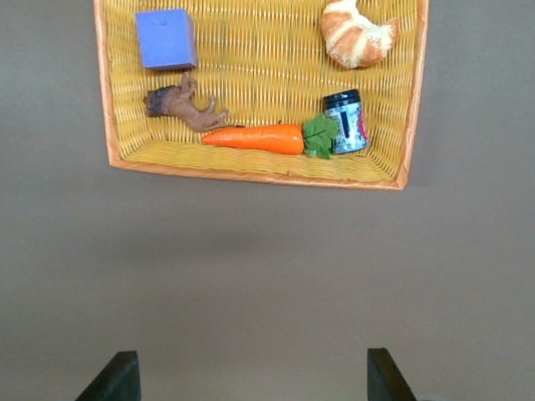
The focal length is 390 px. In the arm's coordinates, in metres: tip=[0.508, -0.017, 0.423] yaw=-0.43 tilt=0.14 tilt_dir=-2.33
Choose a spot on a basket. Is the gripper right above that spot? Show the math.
Basket: at (268, 69)
Going straight down, the gripper lands at: (282, 184)
Gap right in the picture: about -0.019 m
Gap up in the picture: about 0.161 m
Picture right, in the arm's axes = (cos(yaw), sin(yaw)) = (cos(-0.43), sin(-0.43)) = (0.909, -0.417)
Picture up, in the arm's axes = (-sin(yaw), cos(yaw)) = (0.417, 0.909)
Move = gap right * picture right + gap up * picture up = -0.019 * (0.909, -0.417) + 0.161 * (0.417, 0.909) = (0.050, 0.154) m
Goal = tip + move = (0.508, -0.017) + (0.050, 0.154) = (0.558, 0.137) m
Distance to move = sqrt(0.050^2 + 0.154^2) = 0.162 m
Lined up (within 0.02 m)? 0.162 >= 0.02, so no
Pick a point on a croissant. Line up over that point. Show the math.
Croissant: at (359, 42)
Going straight down, the gripper lands at: (282, 184)
Gap right in the picture: about 0.098 m
Gap up in the picture: about 0.186 m
Picture right, in the arm's axes = (cos(yaw), sin(yaw)) = (cos(-0.43), sin(-0.43)) = (0.909, -0.417)
Picture up, in the arm's axes = (-sin(yaw), cos(yaw)) = (0.417, 0.909)
Move = gap right * picture right + gap up * picture up = 0.098 * (0.909, -0.417) + 0.186 * (0.417, 0.909) = (0.167, 0.128) m
Goal = tip + move = (0.508, -0.017) + (0.167, 0.128) = (0.675, 0.111) m
Distance to move = sqrt(0.167^2 + 0.128^2) = 0.210 m
Lined up before moving (within 0.02 m)? 0.210 >= 0.02, so no
